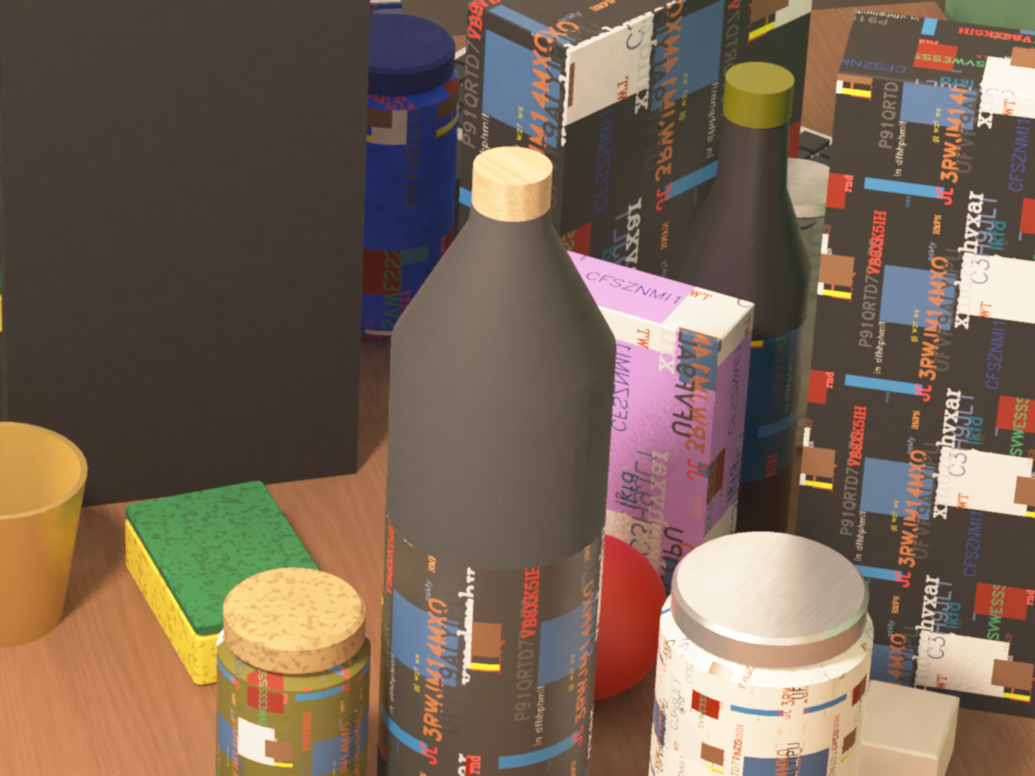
How far from the camera would you say the jar at (292, 677) is? In feet, please. Digits only.
=> 5.7
How much distance lies between the spot at (938, 573) and the jar at (292, 677), point to point? In feet, please. Digits only.
=> 1.0
Give me the range from the camera to the bottle at (496, 497). In feet, please. Digits only.
=> 5.5
Check whether the distance from the camera to the spot at (820, 152) is below 4 ft. (yes/no)
=> no
How far is the block at (906, 731) from where the picture was taken? In feet, please. Digits only.
=> 6.0
Check if the spot at (290, 709) is closer to camera than the spot at (309, 518). (yes/no)
=> yes
